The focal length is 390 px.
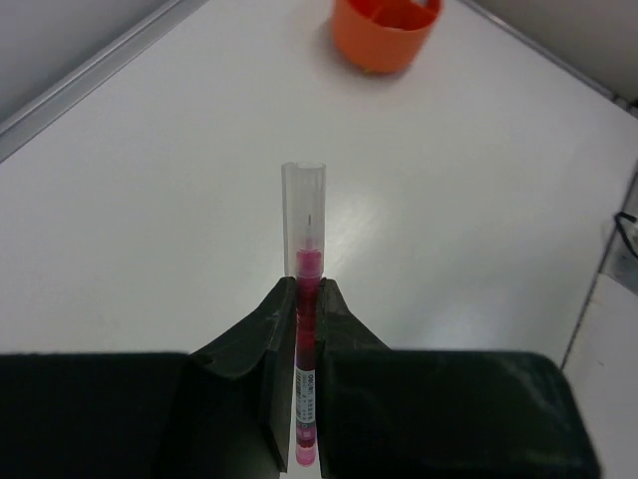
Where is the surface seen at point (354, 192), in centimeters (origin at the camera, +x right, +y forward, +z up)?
(4.3, 51.5, 6.9)

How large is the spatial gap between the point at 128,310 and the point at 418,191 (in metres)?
0.39

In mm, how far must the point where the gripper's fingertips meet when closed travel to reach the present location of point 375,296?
335

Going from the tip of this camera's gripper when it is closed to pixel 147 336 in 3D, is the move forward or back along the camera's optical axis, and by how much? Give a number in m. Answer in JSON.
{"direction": "forward", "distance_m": 0.264}

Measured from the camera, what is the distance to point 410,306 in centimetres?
47.7

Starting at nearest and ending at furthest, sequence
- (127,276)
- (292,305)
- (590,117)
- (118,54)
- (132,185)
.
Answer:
(292,305) < (127,276) < (132,185) < (118,54) < (590,117)

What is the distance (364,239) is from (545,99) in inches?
16.34

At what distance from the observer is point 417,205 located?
1.723 feet

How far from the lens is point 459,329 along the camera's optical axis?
478 millimetres

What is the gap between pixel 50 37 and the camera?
481mm

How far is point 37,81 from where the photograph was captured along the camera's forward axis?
1.634 ft

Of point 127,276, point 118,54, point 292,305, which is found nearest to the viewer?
point 292,305

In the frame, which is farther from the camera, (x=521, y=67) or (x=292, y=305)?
(x=521, y=67)

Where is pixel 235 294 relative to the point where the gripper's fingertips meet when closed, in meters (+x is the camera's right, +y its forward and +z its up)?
(-0.092, 0.295, -0.041)

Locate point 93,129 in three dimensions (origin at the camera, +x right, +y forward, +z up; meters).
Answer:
(-0.284, 0.479, 0.143)

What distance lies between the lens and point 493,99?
0.61 m

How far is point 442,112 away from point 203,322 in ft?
1.48

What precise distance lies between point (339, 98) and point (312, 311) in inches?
18.87

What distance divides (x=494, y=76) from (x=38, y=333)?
2.364 feet

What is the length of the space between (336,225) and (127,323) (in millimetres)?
265

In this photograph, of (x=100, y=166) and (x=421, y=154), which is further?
(x=421, y=154)

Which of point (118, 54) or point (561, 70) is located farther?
point (561, 70)

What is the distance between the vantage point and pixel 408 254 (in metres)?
0.50

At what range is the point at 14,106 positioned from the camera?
49.2 centimetres

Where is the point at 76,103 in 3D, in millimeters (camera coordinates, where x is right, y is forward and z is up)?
(-313, 492, 180)

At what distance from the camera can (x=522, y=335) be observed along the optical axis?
19.29 inches

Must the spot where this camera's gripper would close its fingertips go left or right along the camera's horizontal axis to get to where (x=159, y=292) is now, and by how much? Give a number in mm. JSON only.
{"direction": "left", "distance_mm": 174}
